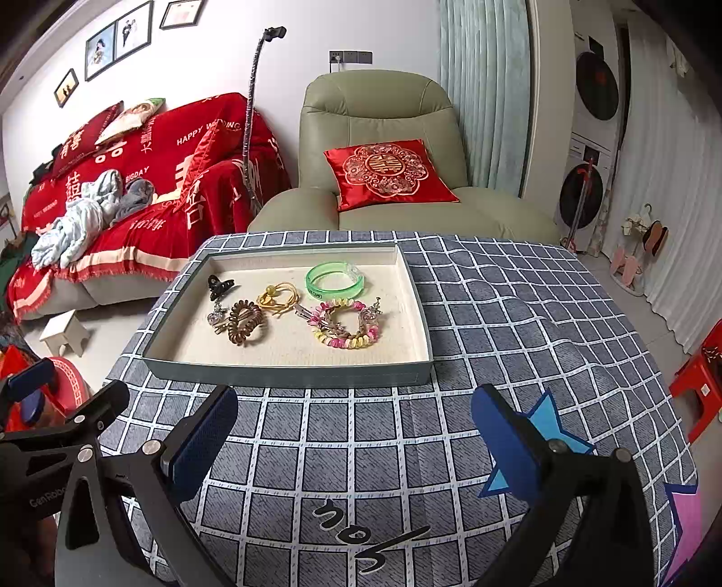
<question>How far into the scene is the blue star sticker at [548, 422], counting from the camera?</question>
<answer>roughly 0.198 meters</answer>
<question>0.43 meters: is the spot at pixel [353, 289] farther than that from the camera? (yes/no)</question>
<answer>no</answer>
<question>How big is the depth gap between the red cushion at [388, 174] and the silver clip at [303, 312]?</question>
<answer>roughly 0.569 meters</answer>
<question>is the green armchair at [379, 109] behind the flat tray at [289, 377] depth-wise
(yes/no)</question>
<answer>yes</answer>
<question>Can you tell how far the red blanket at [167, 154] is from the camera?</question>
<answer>roughly 1.113 meters</answer>
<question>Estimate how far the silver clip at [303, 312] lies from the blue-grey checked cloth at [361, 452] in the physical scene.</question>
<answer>roughly 0.164 meters</answer>
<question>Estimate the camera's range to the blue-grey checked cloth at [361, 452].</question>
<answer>roughly 0.198 meters</answer>
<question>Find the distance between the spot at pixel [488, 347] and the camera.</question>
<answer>roughly 0.276 meters</answer>
